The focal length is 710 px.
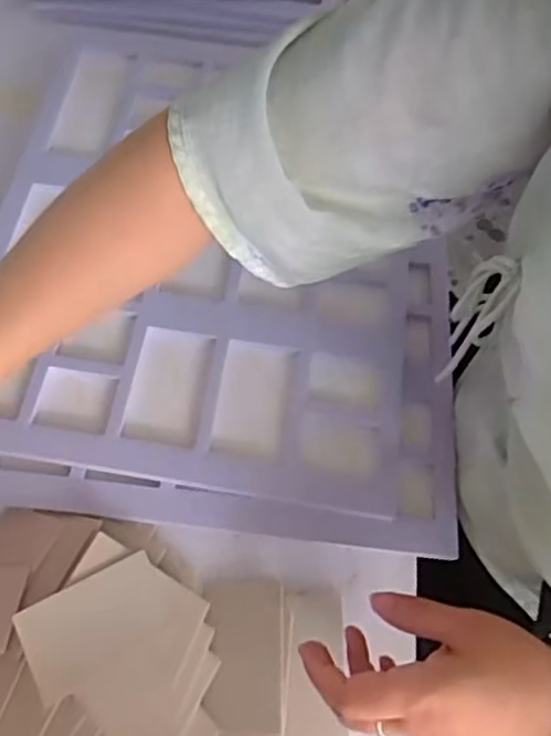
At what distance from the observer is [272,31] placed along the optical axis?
70.3 cm

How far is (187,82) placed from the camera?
652mm

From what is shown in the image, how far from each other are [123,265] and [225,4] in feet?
1.48

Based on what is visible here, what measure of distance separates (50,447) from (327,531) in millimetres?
204

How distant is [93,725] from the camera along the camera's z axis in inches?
16.93

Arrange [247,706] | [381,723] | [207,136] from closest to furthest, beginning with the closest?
1. [207,136]
2. [381,723]
3. [247,706]

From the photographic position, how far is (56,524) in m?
0.49

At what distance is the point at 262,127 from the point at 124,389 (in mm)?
266

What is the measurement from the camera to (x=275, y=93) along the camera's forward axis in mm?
325

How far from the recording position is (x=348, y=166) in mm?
333

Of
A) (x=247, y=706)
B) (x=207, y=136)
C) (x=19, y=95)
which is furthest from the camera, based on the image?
(x=19, y=95)

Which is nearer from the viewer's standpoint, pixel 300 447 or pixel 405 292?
pixel 300 447

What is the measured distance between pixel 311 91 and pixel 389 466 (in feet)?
0.96

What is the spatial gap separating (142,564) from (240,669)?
9.1 cm

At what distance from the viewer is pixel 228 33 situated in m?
0.70

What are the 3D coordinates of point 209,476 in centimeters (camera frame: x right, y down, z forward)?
(-4.9, 7.4, 51.0)

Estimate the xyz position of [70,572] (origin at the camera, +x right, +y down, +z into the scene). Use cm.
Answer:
(-13.2, 12.7, 45.8)

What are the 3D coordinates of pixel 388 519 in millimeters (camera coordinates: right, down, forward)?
(76, 102, 507)

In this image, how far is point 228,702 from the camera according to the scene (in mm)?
464

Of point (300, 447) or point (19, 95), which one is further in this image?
point (19, 95)

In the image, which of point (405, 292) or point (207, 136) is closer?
point (207, 136)

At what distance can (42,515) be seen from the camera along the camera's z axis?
1.630 ft

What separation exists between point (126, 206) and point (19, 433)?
0.23 m
